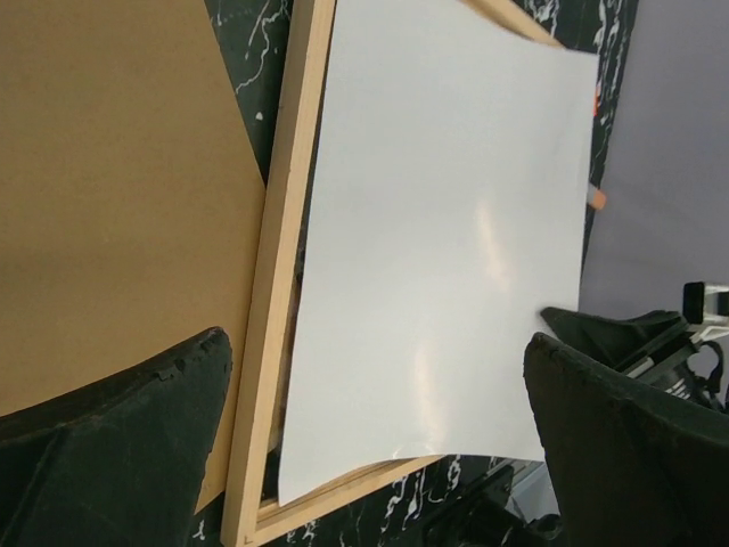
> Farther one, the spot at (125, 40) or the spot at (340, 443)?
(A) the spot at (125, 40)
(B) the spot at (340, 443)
B
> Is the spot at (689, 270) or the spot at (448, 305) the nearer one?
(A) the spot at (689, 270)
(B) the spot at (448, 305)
B
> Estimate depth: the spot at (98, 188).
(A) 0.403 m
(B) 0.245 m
B
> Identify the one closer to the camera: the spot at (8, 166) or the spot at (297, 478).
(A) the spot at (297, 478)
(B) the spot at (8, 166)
B
